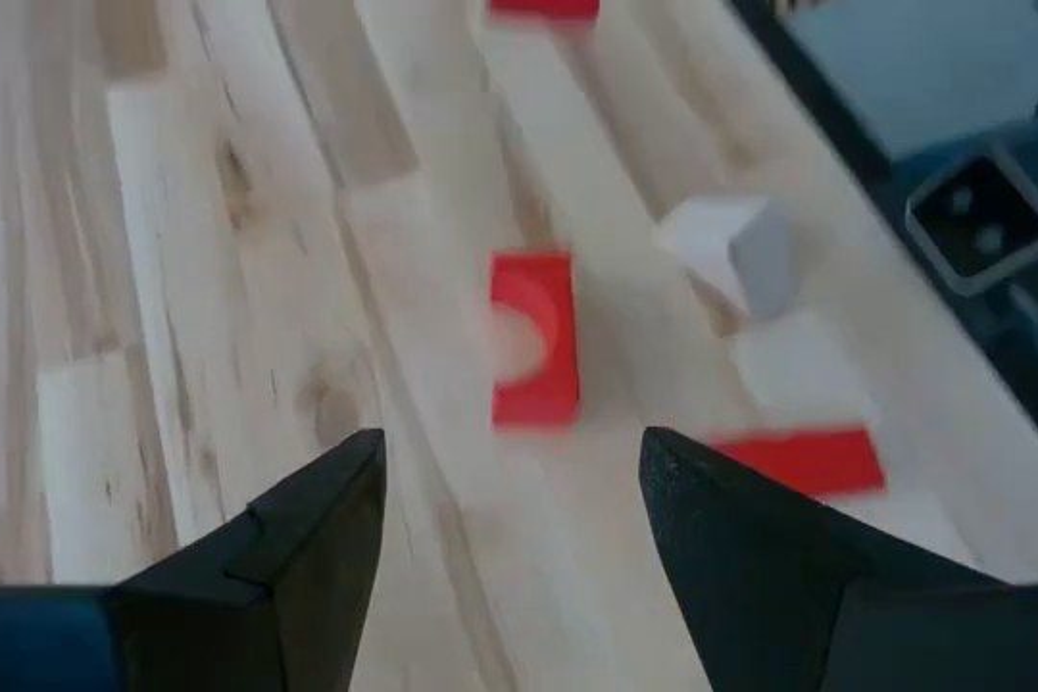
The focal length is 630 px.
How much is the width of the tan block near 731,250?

About 4.4 centimeters.

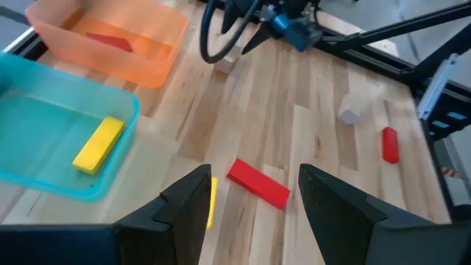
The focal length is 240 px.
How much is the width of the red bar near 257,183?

About 3.1 centimeters.

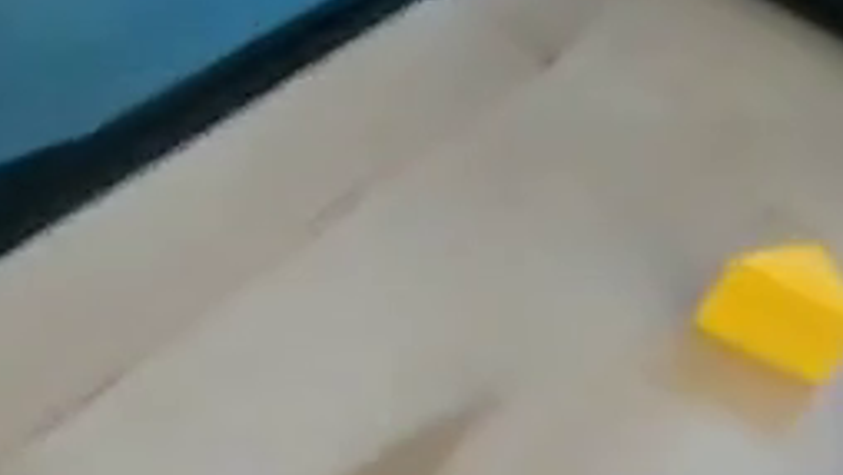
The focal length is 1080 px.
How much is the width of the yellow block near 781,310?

About 4.3 centimeters.

